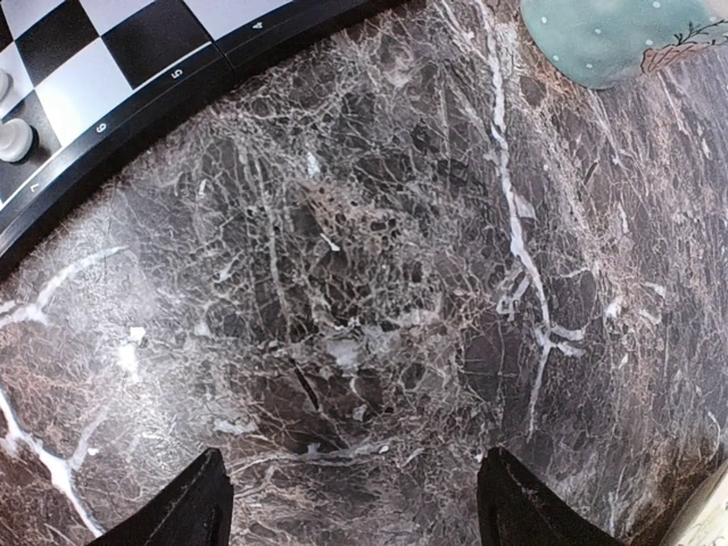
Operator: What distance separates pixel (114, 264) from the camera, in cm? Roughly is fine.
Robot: It's roughly 12 cm from the lens.
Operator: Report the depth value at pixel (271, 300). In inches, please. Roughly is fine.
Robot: About 5 in.
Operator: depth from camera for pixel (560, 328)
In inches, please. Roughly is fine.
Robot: Its depth is about 6 in.
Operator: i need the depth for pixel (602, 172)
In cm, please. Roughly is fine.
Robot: I'd estimate 17 cm.
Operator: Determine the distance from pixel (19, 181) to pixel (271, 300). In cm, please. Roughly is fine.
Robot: My estimate is 10 cm.
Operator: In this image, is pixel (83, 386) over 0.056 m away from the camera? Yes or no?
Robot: Yes.
